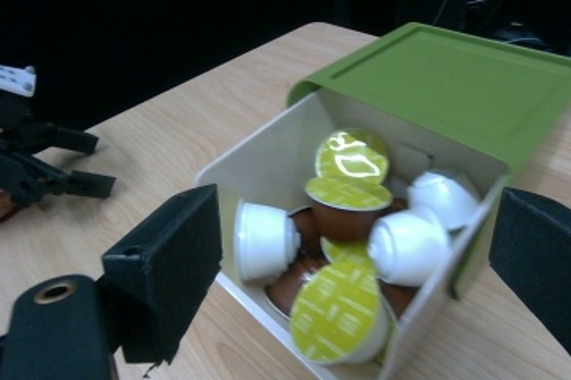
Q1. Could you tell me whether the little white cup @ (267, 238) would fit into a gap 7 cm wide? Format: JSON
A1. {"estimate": true}

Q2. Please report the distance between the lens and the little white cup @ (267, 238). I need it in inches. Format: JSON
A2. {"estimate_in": 7.7}

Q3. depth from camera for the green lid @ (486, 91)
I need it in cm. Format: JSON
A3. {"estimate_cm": 20.8}

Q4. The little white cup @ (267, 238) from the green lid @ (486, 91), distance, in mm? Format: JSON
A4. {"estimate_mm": 158}

